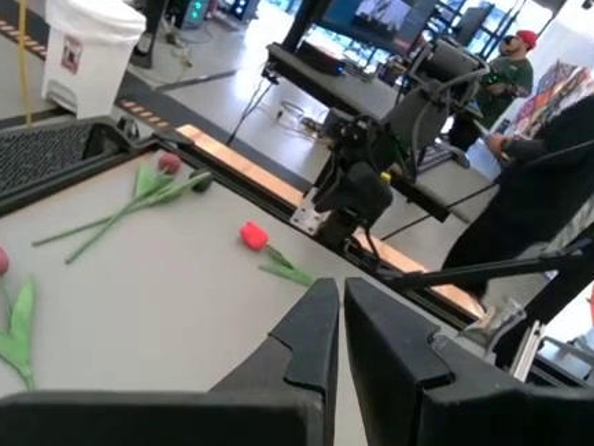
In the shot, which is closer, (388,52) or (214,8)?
(388,52)

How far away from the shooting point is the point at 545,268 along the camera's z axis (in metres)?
0.705

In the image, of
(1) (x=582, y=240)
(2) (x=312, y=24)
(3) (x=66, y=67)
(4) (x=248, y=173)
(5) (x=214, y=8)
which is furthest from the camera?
(5) (x=214, y=8)

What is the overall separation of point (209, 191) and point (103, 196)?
0.628 feet

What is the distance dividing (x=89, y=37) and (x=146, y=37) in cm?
144.7

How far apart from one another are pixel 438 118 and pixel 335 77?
0.891 metres

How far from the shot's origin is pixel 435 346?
0.070 meters

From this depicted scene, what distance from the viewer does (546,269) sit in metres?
0.705

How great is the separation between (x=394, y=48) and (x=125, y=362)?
1.489 metres

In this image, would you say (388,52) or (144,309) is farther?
(388,52)

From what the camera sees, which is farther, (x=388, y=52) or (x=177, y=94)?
(x=177, y=94)

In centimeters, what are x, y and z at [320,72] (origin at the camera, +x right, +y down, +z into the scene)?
(6.9, -44.6, 131.9)

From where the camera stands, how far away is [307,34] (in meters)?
1.295

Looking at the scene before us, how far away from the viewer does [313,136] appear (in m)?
3.635

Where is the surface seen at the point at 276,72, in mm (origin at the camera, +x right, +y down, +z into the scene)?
(-61, -449, 1326)

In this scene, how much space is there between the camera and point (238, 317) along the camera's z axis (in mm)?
569

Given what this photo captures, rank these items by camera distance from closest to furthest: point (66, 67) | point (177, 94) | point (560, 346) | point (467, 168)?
1. point (467, 168)
2. point (66, 67)
3. point (560, 346)
4. point (177, 94)

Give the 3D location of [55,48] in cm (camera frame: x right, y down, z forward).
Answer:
(-121.7, -87.9, 222.8)

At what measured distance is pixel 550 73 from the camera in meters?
5.049

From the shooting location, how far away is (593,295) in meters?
2.608

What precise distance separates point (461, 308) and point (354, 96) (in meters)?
0.710

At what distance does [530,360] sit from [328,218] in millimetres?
408

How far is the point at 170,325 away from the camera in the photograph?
507mm
